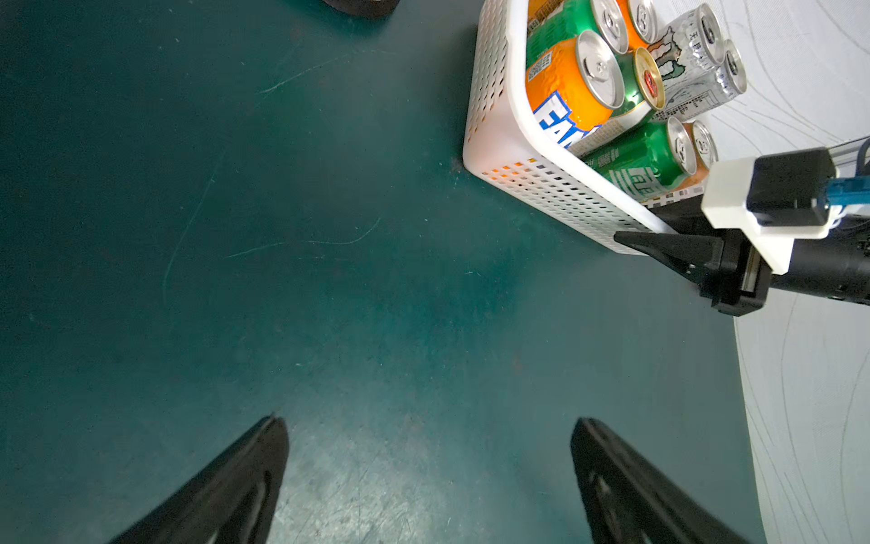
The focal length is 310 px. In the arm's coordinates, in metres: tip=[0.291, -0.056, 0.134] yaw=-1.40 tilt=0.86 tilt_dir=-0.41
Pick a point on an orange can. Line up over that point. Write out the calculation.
Orange can: pixel (575, 85)
Going straight down, the gripper lands at: (329, 385)
Gap right in the picture: about 0.126 m
Gap up in the picture: about 0.186 m
Picture right, in the arm's axes = (cos(yaw), sin(yaw)) = (cos(-1.40), sin(-1.40)) = (0.170, -0.985)
Picture up, in the arm's axes = (-sin(yaw), cos(yaw)) = (0.985, 0.170)
Move = gap right * picture right + gap up * picture up = 0.126 * (0.170, -0.985) + 0.186 * (0.985, 0.170) = (0.205, -0.092) m
New position = tip + move = (0.291, -0.056) + (0.205, -0.092) = (0.496, -0.148) m
Distance to move = sqrt(0.205^2 + (-0.092)^2) = 0.225 m
Lined up to begin with (within 0.02 m)? 0.225 >= 0.02, so no
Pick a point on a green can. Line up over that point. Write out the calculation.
Green can: pixel (648, 161)
Going straight down, the gripper lands at: (329, 385)
Gap right in the picture: about 0.237 m
Gap up in the picture: about 0.168 m
Picture right, in the arm's axes = (cos(yaw), sin(yaw)) = (cos(-1.40), sin(-1.40)) = (0.170, -0.985)
Picture up, in the arm's axes = (-sin(yaw), cos(yaw)) = (0.985, 0.170)
Move = gap right * picture right + gap up * picture up = 0.237 * (0.170, -0.985) + 0.168 * (0.985, 0.170) = (0.206, -0.205) m
New position = tip + move = (0.291, -0.056) + (0.206, -0.205) = (0.497, -0.261) m
Distance to move = sqrt(0.206^2 + (-0.205)^2) = 0.291 m
Lined up to begin with (within 0.02 m)? 0.291 >= 0.02, so no
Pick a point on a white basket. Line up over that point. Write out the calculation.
White basket: pixel (509, 153)
Going straight down, the gripper lands at: (329, 385)
Gap right in the picture: about 0.103 m
Gap up in the picture: about 0.153 m
Picture right, in the arm's axes = (cos(yaw), sin(yaw)) = (cos(-1.40), sin(-1.40)) = (0.170, -0.985)
Picture up, in the arm's axes = (-sin(yaw), cos(yaw)) = (0.985, 0.170)
Move = gap right * picture right + gap up * picture up = 0.103 * (0.170, -0.985) + 0.153 * (0.985, 0.170) = (0.168, -0.075) m
New position = tip + move = (0.291, -0.056) + (0.168, -0.075) = (0.459, -0.131) m
Distance to move = sqrt(0.168^2 + (-0.075)^2) = 0.184 m
Lined up to begin with (within 0.02 m)? 0.184 >= 0.02, so no
